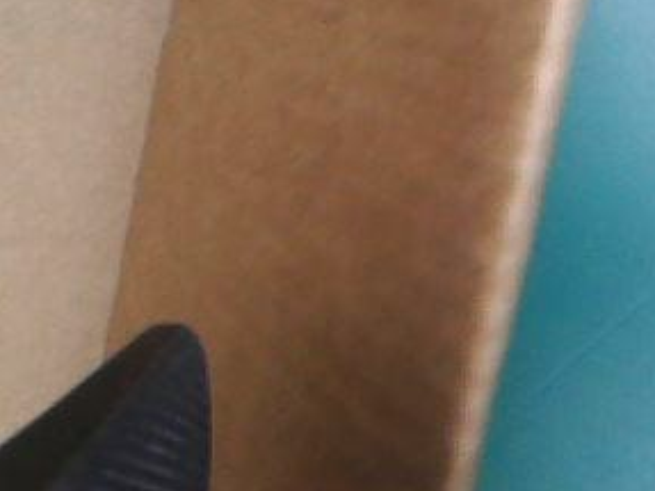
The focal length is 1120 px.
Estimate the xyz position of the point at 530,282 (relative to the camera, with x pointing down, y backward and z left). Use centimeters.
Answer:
(0.7, -21.5, -3.9)

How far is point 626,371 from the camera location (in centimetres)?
21.4

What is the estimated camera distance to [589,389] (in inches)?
8.50

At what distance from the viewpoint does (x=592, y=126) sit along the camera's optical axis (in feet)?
0.687

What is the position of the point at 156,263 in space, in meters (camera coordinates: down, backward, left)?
(0.003, -0.207, 0.030)

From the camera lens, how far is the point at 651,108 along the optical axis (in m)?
0.207

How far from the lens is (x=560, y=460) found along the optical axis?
21.9cm

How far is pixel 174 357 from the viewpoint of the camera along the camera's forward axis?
0.373 feet

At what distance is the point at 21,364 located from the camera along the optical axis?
23.7cm

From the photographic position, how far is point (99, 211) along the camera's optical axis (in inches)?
9.05

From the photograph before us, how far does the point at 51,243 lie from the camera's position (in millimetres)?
233

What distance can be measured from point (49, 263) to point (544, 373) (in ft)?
0.326

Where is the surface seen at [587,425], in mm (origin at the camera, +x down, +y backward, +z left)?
(34, -217, -50)
